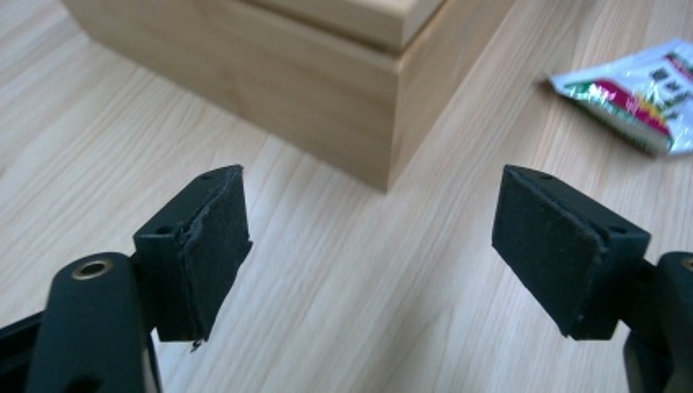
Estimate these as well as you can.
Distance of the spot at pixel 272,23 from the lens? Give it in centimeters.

12.0 cm

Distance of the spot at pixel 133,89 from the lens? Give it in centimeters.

21.0 cm

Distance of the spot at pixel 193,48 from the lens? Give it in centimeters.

16.5 cm

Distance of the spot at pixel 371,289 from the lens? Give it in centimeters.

14.7 cm

